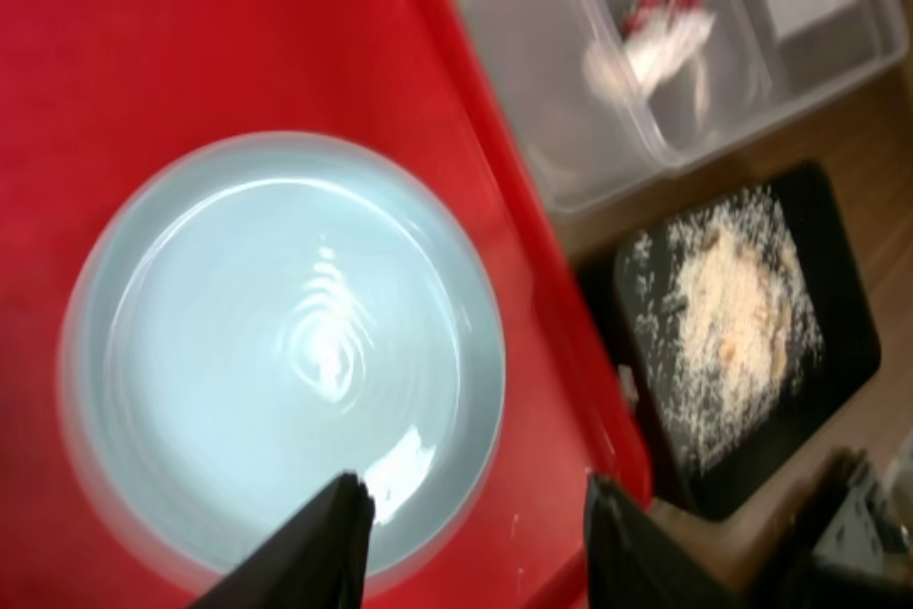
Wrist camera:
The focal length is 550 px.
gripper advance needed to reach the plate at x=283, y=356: 14 centimeters
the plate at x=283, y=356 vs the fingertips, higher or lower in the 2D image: Higher
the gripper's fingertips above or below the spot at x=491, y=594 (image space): Above
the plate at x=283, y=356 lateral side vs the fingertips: Left
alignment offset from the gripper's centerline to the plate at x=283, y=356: Left 9 centimeters and down 6 centimeters
